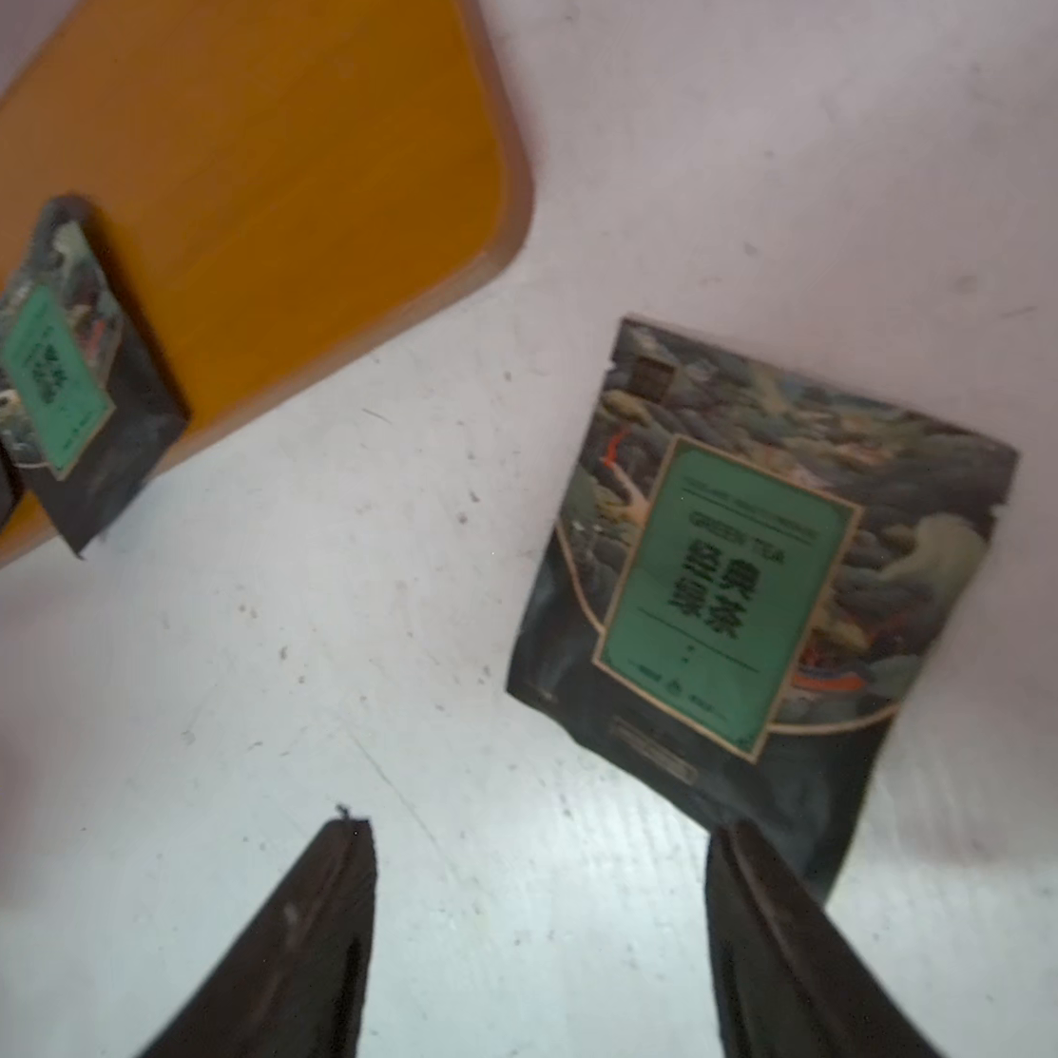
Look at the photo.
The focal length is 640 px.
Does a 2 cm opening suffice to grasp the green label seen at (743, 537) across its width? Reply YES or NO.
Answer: NO
